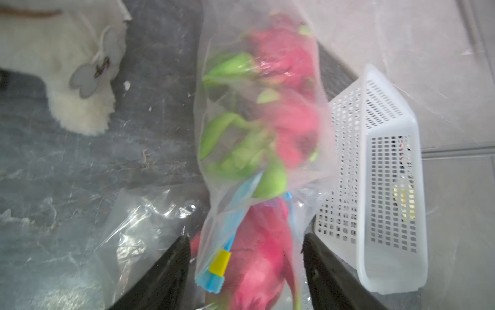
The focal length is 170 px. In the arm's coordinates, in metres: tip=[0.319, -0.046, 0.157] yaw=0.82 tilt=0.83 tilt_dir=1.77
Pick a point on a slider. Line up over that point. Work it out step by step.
Slider: pixel (219, 261)
Going straight down, the gripper lands at: (247, 246)
Error right in the image ≈ -0.006 m
Error up in the image ≈ -0.014 m
Image right, in the arm's axes = (cos(yaw), sin(yaw)) = (cos(0.82), sin(0.82)) = (0.682, 0.731)
Image up, in the arm's axes = (-sin(yaw), cos(yaw)) = (-0.731, 0.682)
Move = error right * image right + error up * image up = -0.006 * (0.682, 0.731) + (-0.014) * (-0.731, 0.682) = (0.006, -0.014) m
Target = tip + move = (0.319, -0.046) + (0.006, -0.014) = (0.325, -0.060) m
Length of the move = sqrt(0.006^2 + (-0.014)^2) = 0.015 m
Lined up to begin with (within 0.02 m)? 0.015 < 0.02, so yes
